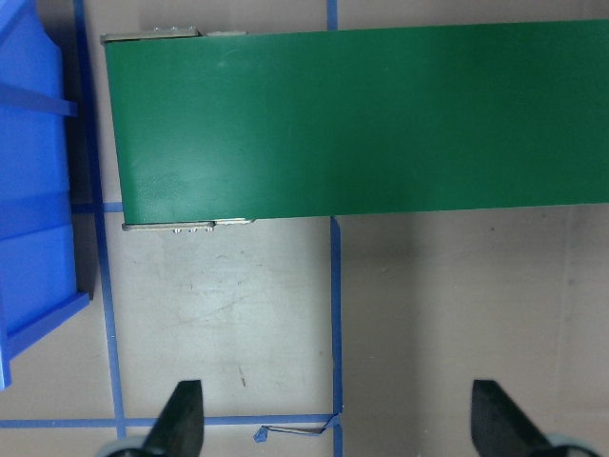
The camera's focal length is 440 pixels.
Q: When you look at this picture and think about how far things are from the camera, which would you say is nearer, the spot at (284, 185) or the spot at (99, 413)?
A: In the comparison between the spot at (284, 185) and the spot at (99, 413), the closer to the camera is the spot at (284, 185).
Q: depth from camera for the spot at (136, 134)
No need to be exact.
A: The spot at (136, 134) appears at a camera distance of 369 mm.
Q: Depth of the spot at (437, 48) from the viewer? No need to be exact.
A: The range from the camera to the spot at (437, 48) is 358 mm.
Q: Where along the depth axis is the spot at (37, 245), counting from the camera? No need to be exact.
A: Measured from the camera, the spot at (37, 245) is 385 mm away.
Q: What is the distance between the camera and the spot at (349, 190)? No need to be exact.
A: Along the camera's viewing axis, the spot at (349, 190) is 376 mm out.
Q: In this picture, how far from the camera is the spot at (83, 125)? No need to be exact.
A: The depth of the spot at (83, 125) is 436 mm.
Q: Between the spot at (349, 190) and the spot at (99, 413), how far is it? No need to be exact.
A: Going straight from the spot at (99, 413) to the spot at (349, 190) covers 372 mm.
